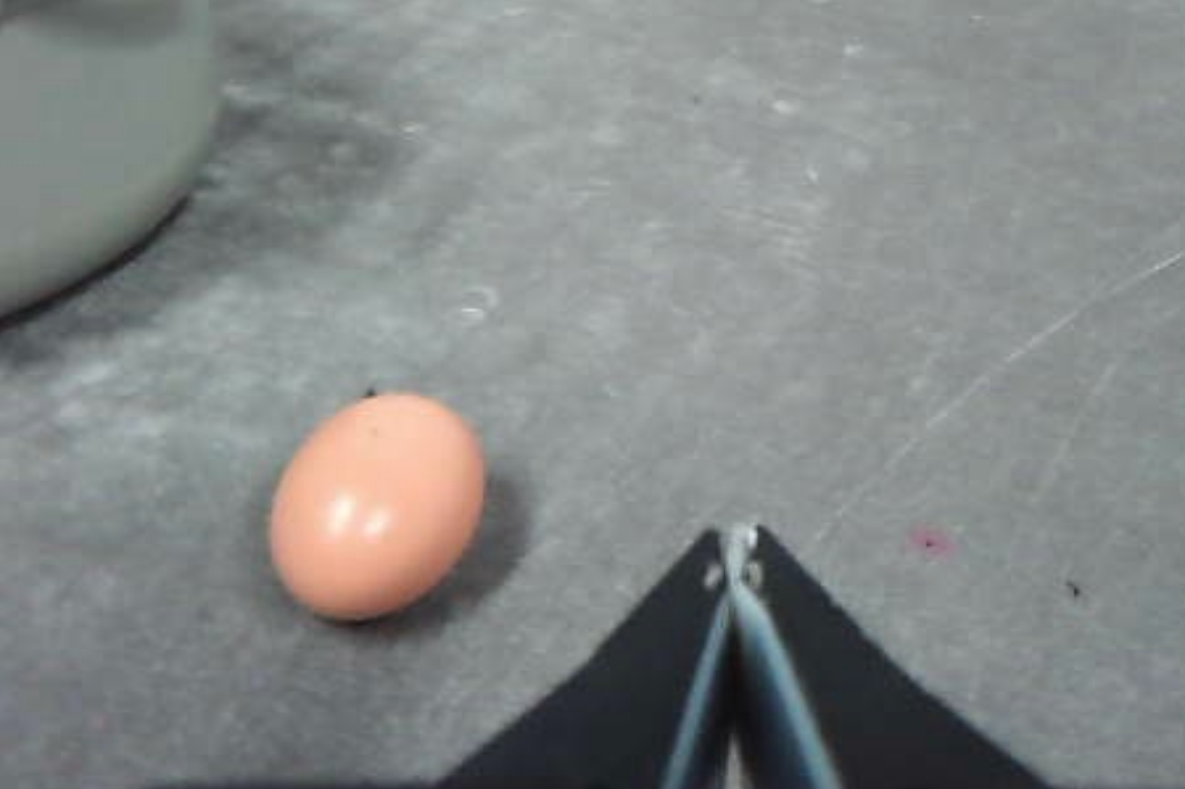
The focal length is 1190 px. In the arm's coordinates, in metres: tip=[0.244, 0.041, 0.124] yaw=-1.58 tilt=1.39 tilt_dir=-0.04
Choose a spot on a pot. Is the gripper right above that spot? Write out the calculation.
Pot: pixel (17, 43)
Spot straight below the gripper: below the image
Gap right in the image ≈ -0.171 m
Gap up in the image ≈ 0.178 m
Image right, in the arm's axes = (cos(yaw), sin(yaw)) = (cos(-1.58), sin(-1.58)) = (-0.009, -1.000)
Image up, in the arm's axes = (-sin(yaw), cos(yaw)) = (1.000, -0.009)
Move = gap right · image right + gap up · image up = -0.171 · (-0.009, -1.000) + 0.178 · (1.000, -0.009) = (0.180, 0.169) m
Target = tip + move = (0.244, 0.041) + (0.180, 0.169) = (0.424, 0.210) m
Distance to move = √(0.180² + 0.169²) = 0.247 m
Lined up (within 0.02 m)? 0.247 ≥ 0.02, so no
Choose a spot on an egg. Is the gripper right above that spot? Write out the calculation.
Egg: pixel (381, 502)
Spot straight below the gripper: below the image
Gap right in the image ≈ -0.063 m
Gap up in the image ≈ 0.094 m
Image right, in the arm's axes = (cos(yaw), sin(yaw)) = (cos(-1.58), sin(-1.58)) = (-0.009, -1.000)
Image up, in the arm's axes = (-sin(yaw), cos(yaw)) = (1.000, -0.009)
Move = gap right · image right + gap up · image up = -0.063 · (-0.009, -1.000) + 0.094 · (1.000, -0.009) = (0.095, 0.062) m
Target = tip + move = (0.244, 0.041) + (0.095, 0.062) = (0.339, 0.103) m
Distance to move = √(0.095² + 0.062²) = 0.113 m
Lined up (within 0.02 m)? 0.113 ≥ 0.02, so no
